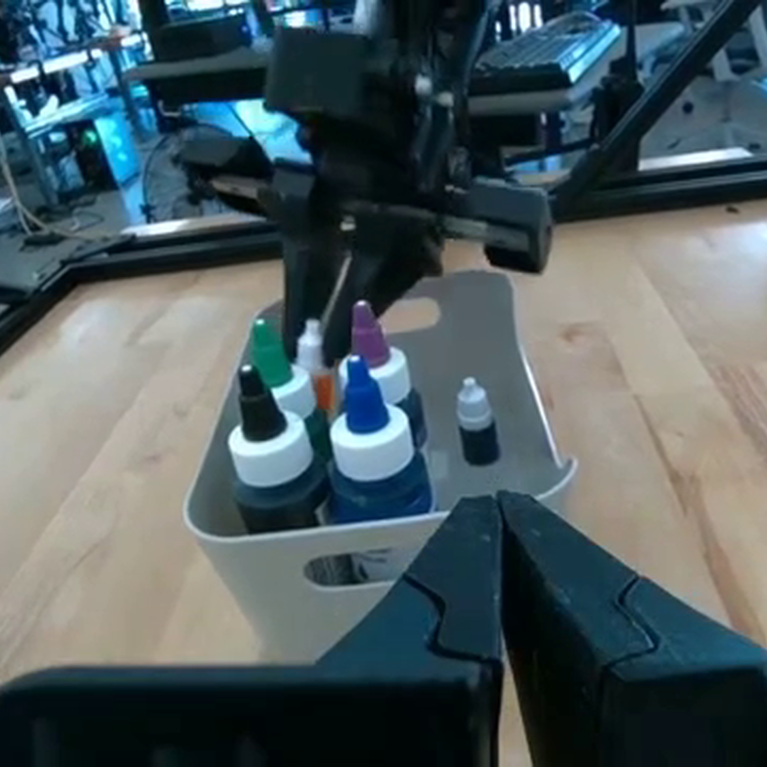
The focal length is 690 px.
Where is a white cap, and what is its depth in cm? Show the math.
Location: (271, 461)
Edge pixels: (233, 464), (308, 441)
Apparent size = √((308 - 233)² + (464 - 441)²) = 78 px
Physical size ≈ 2.7 cm
Depth = focal length × physical size / apparent size = 690 × 2.7 / 78 = 23.9 cm
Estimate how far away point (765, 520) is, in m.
0.306
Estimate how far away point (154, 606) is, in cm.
31.5
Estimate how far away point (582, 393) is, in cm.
41.3
